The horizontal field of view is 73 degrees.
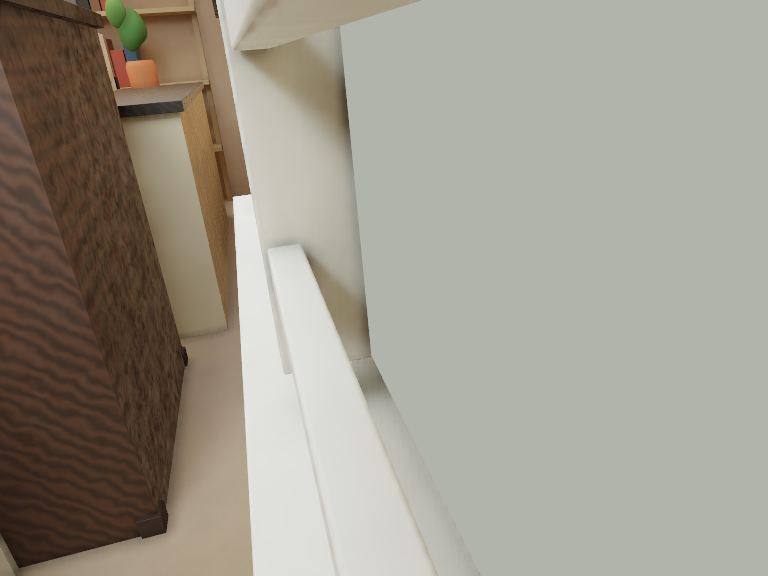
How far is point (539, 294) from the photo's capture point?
0.112m

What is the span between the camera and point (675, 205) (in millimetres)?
72

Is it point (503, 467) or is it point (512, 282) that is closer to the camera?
point (512, 282)

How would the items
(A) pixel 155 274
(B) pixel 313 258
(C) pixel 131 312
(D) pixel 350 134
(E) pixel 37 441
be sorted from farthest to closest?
(A) pixel 155 274, (C) pixel 131 312, (E) pixel 37 441, (B) pixel 313 258, (D) pixel 350 134

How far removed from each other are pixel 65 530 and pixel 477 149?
5.052 ft

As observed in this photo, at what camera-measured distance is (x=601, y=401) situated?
9.7cm

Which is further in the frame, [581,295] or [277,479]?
[277,479]

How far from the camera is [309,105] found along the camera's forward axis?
0.262m

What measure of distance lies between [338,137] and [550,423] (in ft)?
0.651

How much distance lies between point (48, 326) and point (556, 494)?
1214 mm

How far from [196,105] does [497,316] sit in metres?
3.172

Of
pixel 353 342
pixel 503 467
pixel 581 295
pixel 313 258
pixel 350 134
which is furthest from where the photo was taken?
pixel 353 342

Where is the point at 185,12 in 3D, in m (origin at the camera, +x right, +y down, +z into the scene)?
(-1.468, -2.037, 3.869)

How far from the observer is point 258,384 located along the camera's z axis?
0.382 m

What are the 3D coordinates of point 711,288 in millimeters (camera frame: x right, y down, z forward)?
(43, 0, 68)

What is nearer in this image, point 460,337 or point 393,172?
point 460,337

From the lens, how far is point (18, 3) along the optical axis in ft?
3.176

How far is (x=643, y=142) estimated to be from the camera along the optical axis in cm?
7.5

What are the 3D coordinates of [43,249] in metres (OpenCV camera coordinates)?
(-0.668, -0.076, 1.027)

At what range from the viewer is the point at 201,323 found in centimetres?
230.7

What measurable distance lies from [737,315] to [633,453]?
0.116ft

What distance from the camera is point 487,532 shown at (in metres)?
0.172

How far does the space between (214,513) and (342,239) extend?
1.346 m
